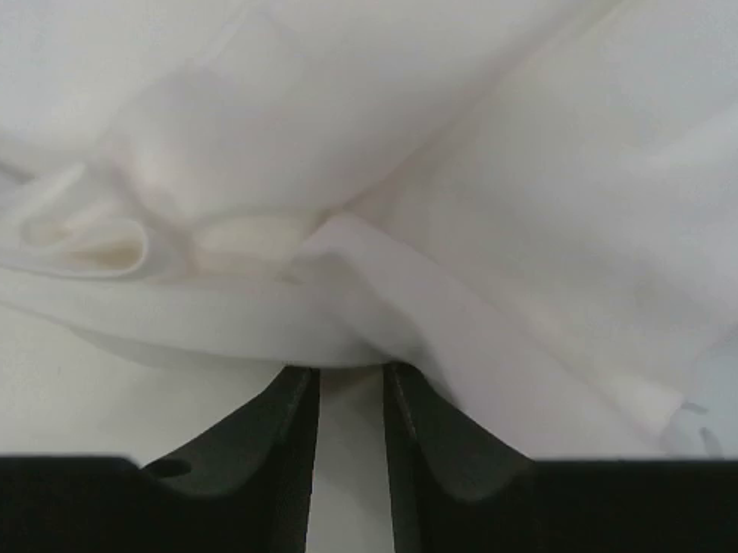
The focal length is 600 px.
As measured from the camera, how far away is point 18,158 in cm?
16.4

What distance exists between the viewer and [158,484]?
0.04 m

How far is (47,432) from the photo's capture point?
175 mm

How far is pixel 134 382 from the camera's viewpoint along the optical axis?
0.17 metres

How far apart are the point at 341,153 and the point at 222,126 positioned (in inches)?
1.22

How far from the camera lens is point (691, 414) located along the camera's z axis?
5.99 inches

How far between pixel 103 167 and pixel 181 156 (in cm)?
2.3

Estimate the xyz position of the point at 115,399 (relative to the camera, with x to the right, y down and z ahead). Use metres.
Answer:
(-0.075, 0.036, 0.173)

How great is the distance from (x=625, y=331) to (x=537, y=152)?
0.164 ft

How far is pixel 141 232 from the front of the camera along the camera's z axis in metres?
0.15

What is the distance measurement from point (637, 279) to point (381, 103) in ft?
0.24

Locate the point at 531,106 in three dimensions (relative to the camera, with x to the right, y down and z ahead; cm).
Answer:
(3.8, -4.0, 14.2)

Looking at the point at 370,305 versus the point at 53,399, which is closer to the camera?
the point at 370,305

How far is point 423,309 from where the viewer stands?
0.15 meters

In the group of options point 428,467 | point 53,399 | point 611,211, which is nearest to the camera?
point 428,467

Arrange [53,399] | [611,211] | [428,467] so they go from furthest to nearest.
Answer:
[53,399] → [611,211] → [428,467]

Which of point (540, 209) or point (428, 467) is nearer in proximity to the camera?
point (428, 467)

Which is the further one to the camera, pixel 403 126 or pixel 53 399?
pixel 53 399

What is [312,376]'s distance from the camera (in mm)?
129

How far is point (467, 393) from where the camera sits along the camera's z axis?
14.5 centimetres

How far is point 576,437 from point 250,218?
99 millimetres

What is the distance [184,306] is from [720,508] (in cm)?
14.2

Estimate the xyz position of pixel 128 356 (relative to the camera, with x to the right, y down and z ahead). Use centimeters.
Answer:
(-7.1, 2.4, 17.3)
